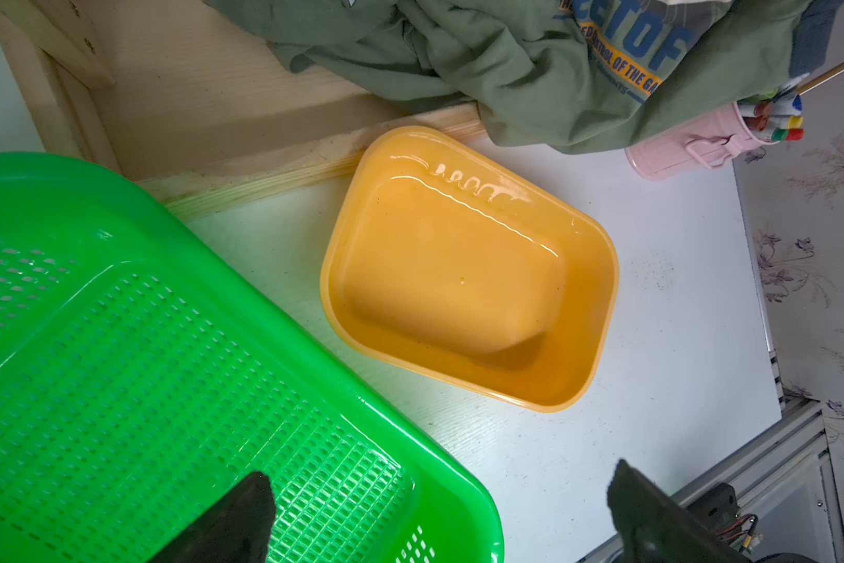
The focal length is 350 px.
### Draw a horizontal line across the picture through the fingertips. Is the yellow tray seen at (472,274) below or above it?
In the picture, the yellow tray seen at (472,274) is above the fingertips.

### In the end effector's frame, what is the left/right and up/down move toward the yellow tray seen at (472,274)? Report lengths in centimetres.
In the gripper's frame, pointing the fingers straight at the yellow tray seen at (472,274) calls for a shift of 2.7 centimetres to the right and 5.1 centimetres down.

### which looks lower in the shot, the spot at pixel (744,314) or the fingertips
In the shot, the fingertips appear lower than the spot at pixel (744,314).

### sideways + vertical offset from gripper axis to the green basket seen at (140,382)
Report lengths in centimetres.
Shift 22.0 centimetres to the left and 8.2 centimetres down.

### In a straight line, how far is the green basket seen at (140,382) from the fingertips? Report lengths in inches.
10.7 inches in a straight line.

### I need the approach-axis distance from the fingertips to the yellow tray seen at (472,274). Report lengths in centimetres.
Close to 24.5 centimetres.

